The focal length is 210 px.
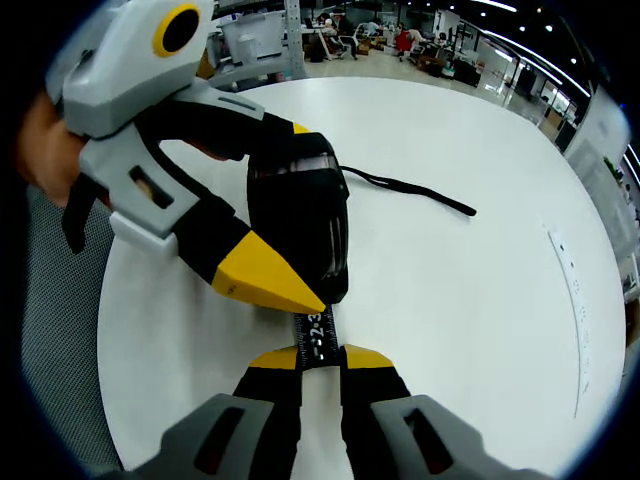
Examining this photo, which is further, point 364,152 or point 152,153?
point 364,152

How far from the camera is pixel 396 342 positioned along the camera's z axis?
124 millimetres

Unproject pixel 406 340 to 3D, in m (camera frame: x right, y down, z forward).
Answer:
(0.055, 0.062, 0.124)

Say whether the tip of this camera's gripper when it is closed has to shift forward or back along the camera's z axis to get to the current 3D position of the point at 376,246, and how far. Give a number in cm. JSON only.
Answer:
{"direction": "forward", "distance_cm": 3.2}

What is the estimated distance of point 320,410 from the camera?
0.104 metres

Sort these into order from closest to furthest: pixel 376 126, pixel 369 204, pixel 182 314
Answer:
1. pixel 182 314
2. pixel 369 204
3. pixel 376 126

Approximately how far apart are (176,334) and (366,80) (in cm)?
52.8

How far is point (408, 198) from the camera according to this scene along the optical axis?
0.588 ft

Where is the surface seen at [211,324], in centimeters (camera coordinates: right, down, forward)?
(-8.1, 5.6, 13.1)

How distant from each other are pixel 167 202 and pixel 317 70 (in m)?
3.507

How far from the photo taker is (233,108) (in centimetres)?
10.2

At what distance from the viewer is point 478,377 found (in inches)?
4.06

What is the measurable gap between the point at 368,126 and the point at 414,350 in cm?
25.8

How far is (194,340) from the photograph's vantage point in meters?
0.125

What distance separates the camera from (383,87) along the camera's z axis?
1.069ft

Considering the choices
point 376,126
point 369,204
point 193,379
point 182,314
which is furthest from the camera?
point 376,126

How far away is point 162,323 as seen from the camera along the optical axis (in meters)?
0.129

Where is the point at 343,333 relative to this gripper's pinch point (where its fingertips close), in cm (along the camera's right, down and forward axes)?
(0.9, -0.6, 0.3)

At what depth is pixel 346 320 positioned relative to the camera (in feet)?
0.435

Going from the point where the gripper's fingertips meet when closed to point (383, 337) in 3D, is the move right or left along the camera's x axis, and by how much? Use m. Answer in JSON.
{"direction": "right", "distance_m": 0.035}

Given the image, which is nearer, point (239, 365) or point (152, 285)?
point (239, 365)

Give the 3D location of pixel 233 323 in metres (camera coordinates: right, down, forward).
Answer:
(-0.063, 0.053, 0.132)

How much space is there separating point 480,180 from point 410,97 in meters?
0.236

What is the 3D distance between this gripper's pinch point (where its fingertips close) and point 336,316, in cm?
1.9

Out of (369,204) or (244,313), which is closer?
(244,313)

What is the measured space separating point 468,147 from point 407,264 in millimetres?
230

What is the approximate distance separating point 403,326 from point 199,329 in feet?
0.479
